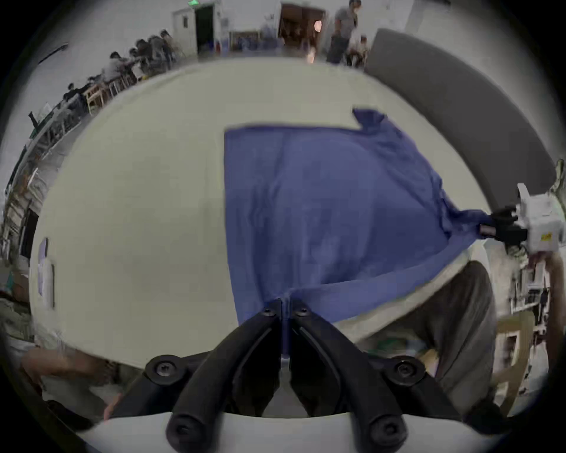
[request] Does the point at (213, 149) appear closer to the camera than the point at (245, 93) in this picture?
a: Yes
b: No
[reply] a
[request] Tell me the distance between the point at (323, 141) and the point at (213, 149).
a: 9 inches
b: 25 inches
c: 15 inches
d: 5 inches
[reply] a
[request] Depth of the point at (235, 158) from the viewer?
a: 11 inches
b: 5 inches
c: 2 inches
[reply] a
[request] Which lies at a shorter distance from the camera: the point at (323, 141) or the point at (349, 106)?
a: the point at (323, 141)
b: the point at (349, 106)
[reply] a
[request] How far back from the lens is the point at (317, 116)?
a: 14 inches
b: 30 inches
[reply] a
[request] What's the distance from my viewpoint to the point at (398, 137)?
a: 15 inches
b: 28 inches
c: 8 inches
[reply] a
